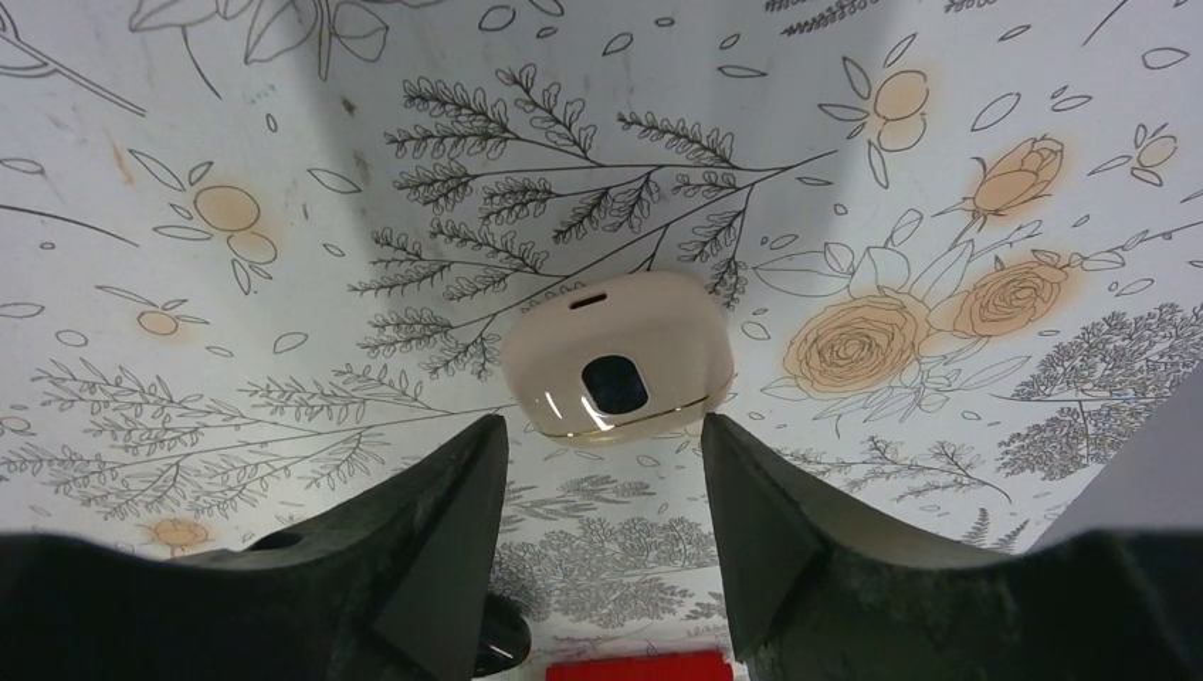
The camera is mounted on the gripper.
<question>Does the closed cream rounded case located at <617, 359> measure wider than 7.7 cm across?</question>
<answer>No</answer>
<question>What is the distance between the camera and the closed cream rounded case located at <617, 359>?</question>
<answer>It's 134 mm away.</answer>
